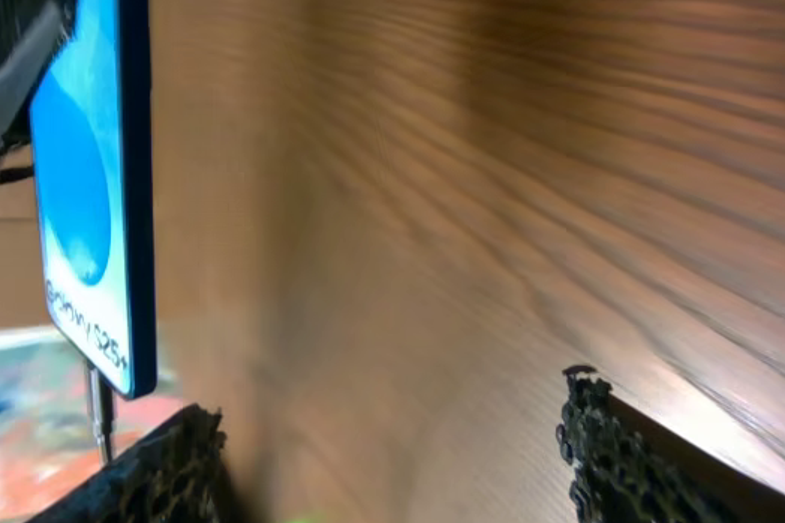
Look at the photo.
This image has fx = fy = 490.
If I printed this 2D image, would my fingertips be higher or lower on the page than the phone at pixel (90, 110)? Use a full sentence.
In the 2D image, the fingertips appear lower than the phone at pixel (90, 110).
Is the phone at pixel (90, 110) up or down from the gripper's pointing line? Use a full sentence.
In the tool frame, the vertical direction toward the phone at pixel (90, 110) is up.
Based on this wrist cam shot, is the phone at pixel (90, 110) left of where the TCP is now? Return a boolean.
True
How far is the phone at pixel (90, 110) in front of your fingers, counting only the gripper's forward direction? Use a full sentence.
Along the tool axis, the phone at pixel (90, 110) sits beyond the tool tip by 52 mm.
